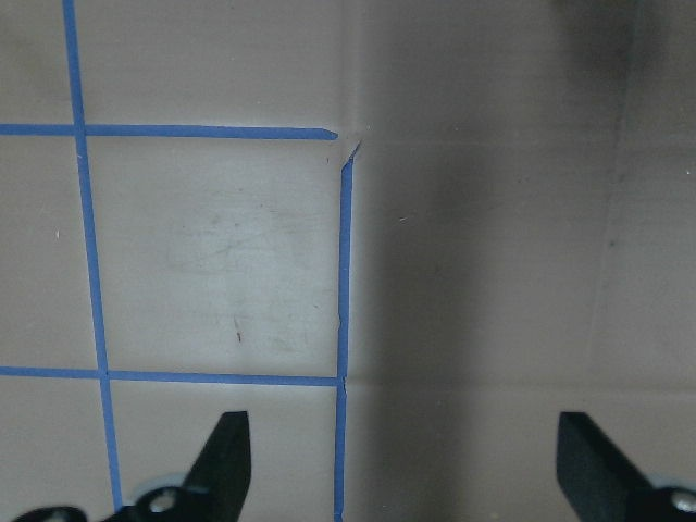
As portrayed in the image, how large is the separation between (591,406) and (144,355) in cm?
44.3

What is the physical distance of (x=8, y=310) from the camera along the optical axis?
48.7cm

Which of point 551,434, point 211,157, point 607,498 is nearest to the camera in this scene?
point 607,498

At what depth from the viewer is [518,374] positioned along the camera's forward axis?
1.623 feet

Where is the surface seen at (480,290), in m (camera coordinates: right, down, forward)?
(0.114, 0.028, 0.474)

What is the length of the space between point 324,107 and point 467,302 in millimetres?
220

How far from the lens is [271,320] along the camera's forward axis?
48.5 cm

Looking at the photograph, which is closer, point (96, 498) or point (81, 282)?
point (81, 282)

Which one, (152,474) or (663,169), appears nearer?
(663,169)

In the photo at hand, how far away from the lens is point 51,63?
430 mm

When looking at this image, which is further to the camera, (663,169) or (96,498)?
(96,498)

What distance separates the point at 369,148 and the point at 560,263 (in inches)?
8.04

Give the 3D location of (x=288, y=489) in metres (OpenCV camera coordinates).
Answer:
(-0.072, 0.240, 0.532)

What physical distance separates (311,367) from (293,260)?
0.355ft

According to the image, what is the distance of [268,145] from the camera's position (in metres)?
0.45

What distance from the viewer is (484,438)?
51.3 cm

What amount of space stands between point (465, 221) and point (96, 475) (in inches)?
18.15

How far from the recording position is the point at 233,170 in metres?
0.45

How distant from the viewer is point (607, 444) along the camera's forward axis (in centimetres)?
11.5

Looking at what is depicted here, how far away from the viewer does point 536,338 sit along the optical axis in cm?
48.5

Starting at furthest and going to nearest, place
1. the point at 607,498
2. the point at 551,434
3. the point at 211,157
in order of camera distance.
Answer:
1. the point at 551,434
2. the point at 211,157
3. the point at 607,498

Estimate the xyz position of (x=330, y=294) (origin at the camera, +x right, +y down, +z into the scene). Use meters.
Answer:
(-0.026, 0.032, 0.478)

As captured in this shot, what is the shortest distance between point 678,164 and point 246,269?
396 millimetres
